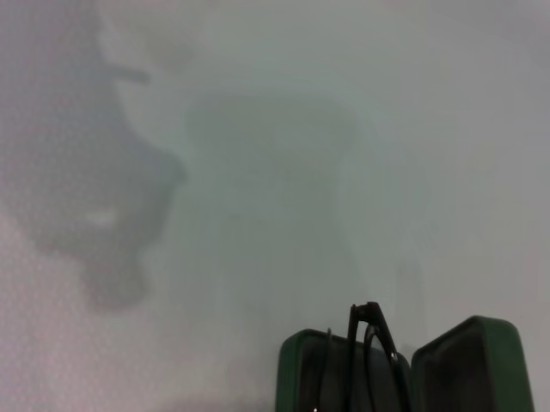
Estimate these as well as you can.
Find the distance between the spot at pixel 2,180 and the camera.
6.8 inches

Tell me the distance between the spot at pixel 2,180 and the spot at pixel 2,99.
1.2 inches

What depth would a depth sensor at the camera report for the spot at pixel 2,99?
7.2 inches

